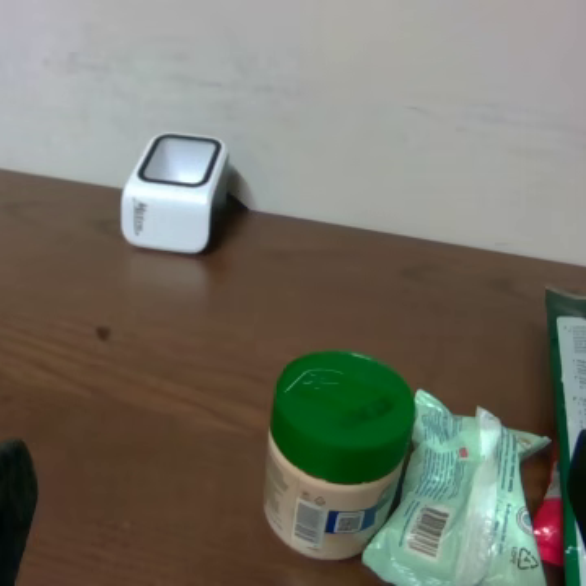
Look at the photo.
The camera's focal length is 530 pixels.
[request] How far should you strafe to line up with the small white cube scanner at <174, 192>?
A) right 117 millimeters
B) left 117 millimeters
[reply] B)
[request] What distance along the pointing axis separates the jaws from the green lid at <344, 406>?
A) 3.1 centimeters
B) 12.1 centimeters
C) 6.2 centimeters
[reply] B)
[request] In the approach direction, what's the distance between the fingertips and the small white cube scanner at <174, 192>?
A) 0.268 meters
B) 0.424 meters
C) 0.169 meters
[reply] B)
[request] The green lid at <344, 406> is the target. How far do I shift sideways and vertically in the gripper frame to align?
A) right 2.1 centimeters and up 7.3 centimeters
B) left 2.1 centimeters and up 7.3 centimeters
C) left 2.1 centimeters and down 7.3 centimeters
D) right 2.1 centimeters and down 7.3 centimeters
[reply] D)
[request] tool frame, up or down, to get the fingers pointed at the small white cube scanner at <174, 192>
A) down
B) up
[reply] A)
